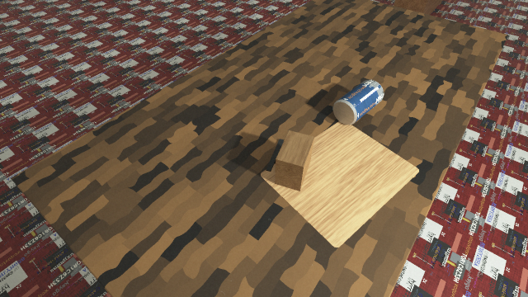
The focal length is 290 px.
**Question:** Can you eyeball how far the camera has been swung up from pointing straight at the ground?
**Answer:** 43°.

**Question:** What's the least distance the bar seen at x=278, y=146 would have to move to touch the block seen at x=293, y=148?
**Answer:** 1.8 cm.

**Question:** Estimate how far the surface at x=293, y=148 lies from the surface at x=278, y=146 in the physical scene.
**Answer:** 10.5 cm.

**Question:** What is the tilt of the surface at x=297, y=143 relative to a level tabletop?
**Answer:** 0°.

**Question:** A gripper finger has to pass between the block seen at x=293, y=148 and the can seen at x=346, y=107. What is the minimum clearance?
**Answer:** 14.5 cm.

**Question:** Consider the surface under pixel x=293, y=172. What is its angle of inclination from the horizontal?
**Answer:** 90°.

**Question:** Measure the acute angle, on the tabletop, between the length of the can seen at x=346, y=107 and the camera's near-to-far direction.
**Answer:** 47°.

